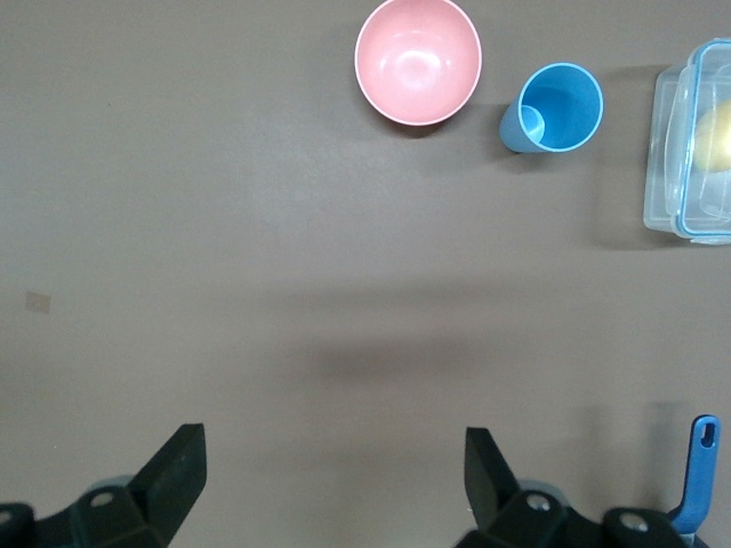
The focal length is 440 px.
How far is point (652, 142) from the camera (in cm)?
53.4
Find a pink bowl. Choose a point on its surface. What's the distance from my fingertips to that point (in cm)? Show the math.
Where the fingertips would meet: at (339, 436), depth ≈ 16.4 cm
Pink bowl: at (417, 46), depth ≈ 50.4 cm
Ahead = object depth − fingertip depth = 50.4 − 16.4 = 34.0 cm
Right of the fingertips ≈ 6.7 cm
Down from the fingertips ≈ -32.3 cm
Distance = √(ahead² + right² + down²) = √(34.0² + 6.7² + (-32.3)²) = 47.4 cm
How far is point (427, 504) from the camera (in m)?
0.596
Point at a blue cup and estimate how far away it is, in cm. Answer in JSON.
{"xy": [556, 111], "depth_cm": 49.9}
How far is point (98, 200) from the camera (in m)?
0.537
